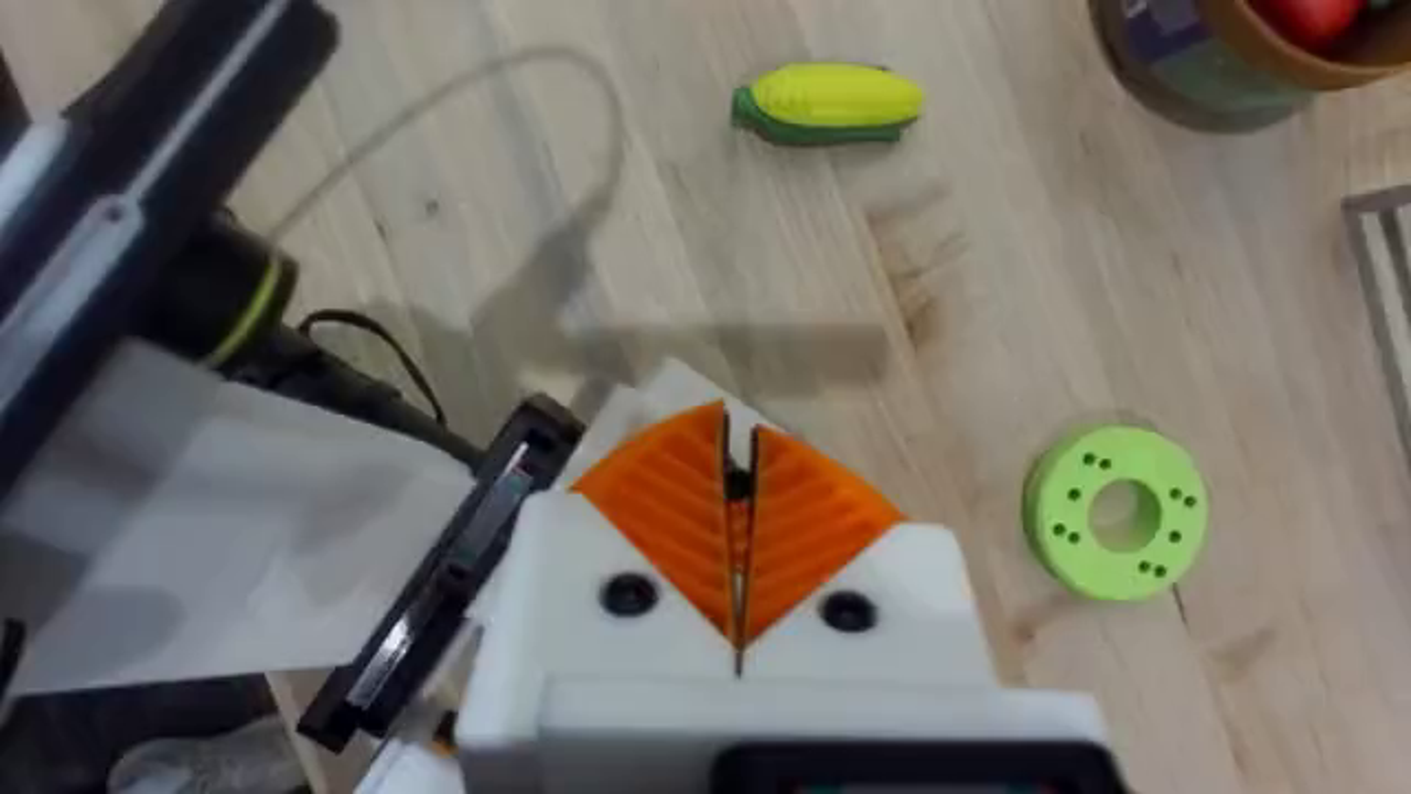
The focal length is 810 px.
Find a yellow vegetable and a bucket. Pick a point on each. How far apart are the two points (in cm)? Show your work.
Yellow vegetable: at (827, 100), depth ≈ 37.0 cm
Bucket: at (1182, 80), depth ≈ 37.6 cm
Gap across the image ≈ 16.7 cm
Depth gap = 37.6 - 37.0 = 0.6 cm
Straight-line distance = √(gap across the image² + depth gap²) = √(16.7² + 0.6²) = 16.7 cm
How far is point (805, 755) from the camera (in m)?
0.091
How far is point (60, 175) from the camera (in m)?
0.094
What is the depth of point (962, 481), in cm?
41.5
